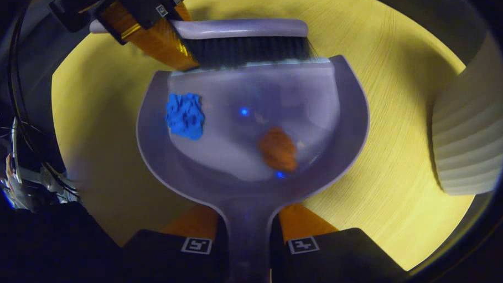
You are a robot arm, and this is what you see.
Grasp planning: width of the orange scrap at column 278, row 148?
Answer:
approximately 3.3cm
